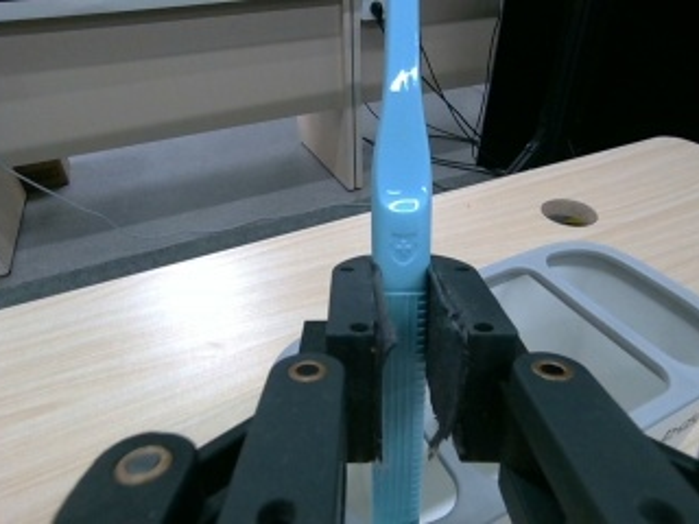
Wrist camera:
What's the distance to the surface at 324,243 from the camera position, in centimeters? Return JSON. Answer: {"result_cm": 40.6}
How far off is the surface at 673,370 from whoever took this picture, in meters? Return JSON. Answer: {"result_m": 0.141}
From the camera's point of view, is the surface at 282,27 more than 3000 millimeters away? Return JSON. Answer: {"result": false}
